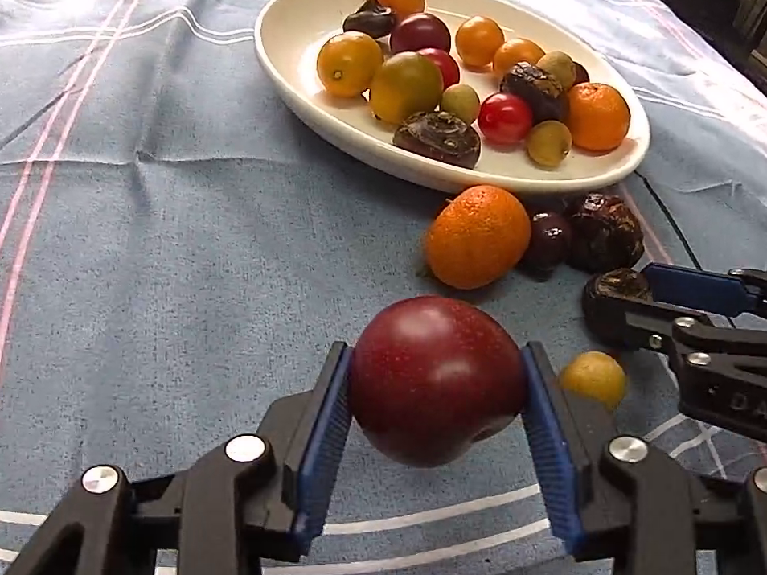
> How far off is the red plum at pixel (435, 378) from whoever took this picture? Roughly is fine.
Depth: 10 cm.
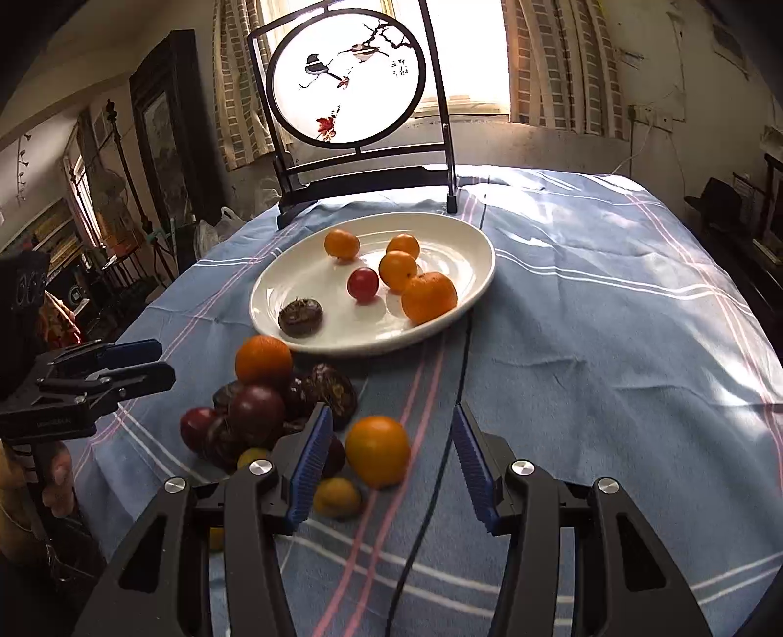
> How far off is the round painted screen at pixel (348, 79) from whoever took this picture? Roughly is fine.
Depth: 40 cm.
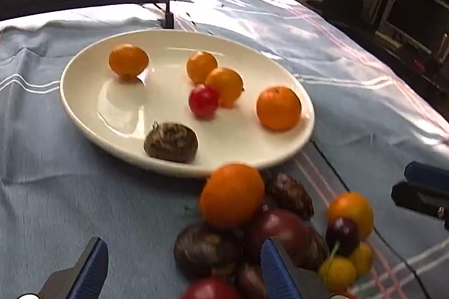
> How far off is the orange at pixel (230, 195) from whoever took this picture? Roughly is fine.
Depth: 17 cm.
